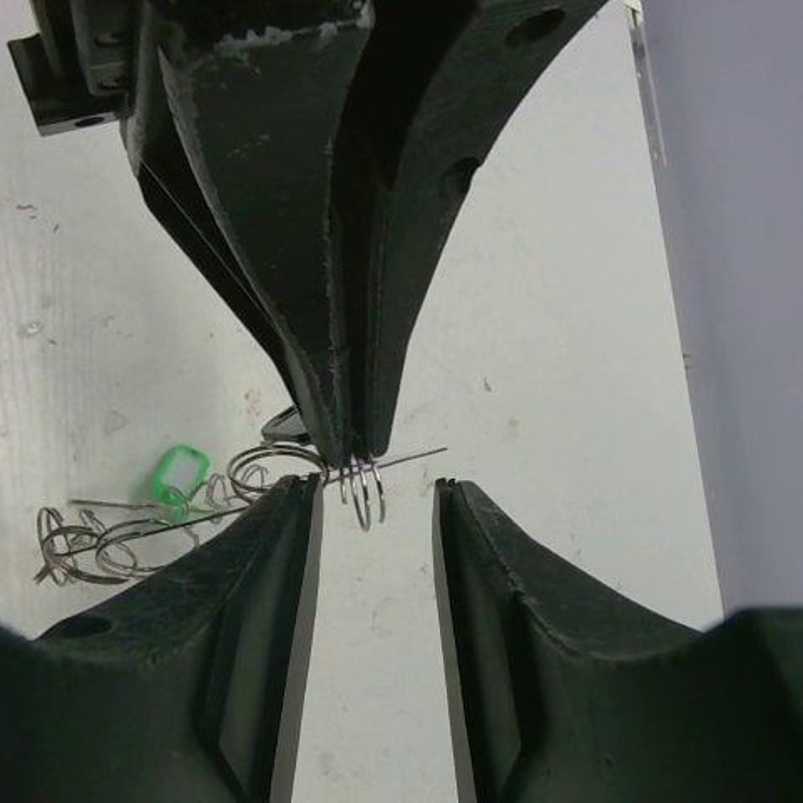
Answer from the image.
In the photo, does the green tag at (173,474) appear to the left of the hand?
yes
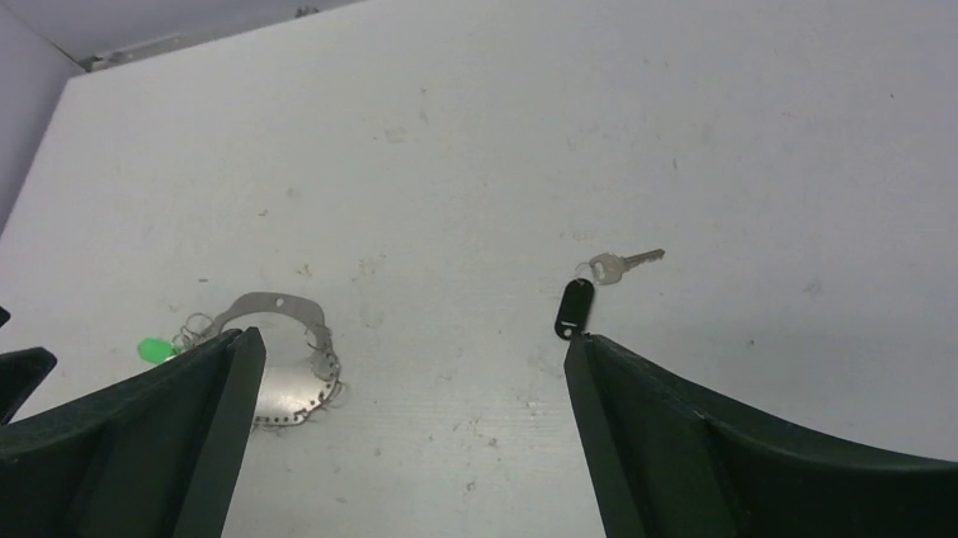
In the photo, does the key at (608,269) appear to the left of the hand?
no
